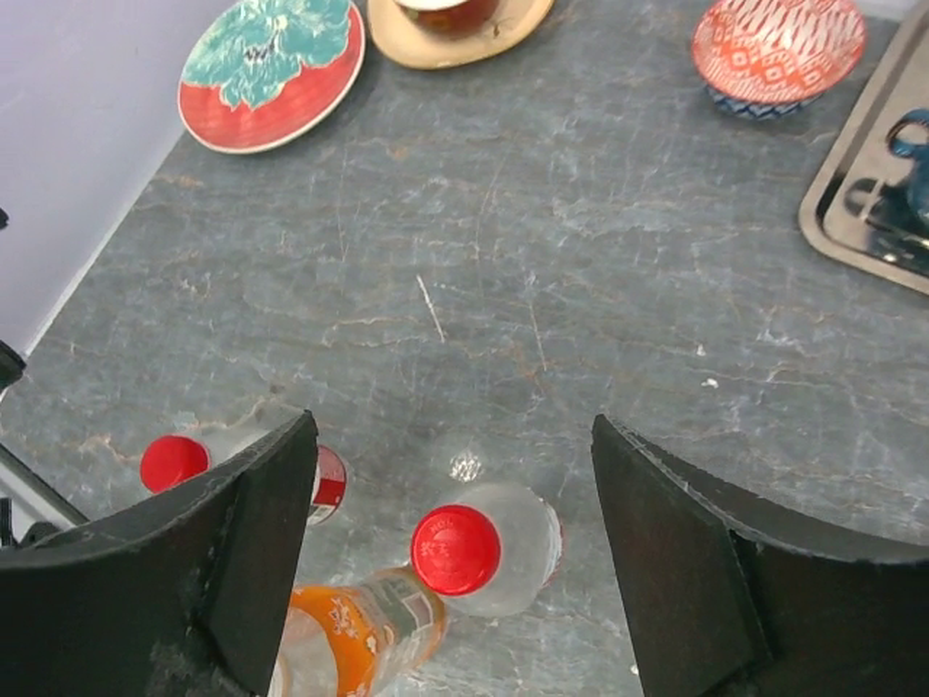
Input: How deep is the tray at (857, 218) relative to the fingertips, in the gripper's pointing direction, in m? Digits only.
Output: 0.266
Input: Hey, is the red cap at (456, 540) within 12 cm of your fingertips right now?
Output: yes
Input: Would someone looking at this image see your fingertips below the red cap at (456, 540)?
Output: no
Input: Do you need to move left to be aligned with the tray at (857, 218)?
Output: no
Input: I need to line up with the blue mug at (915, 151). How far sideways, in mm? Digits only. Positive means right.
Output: +325
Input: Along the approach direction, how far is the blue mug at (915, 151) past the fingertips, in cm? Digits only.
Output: 28.1
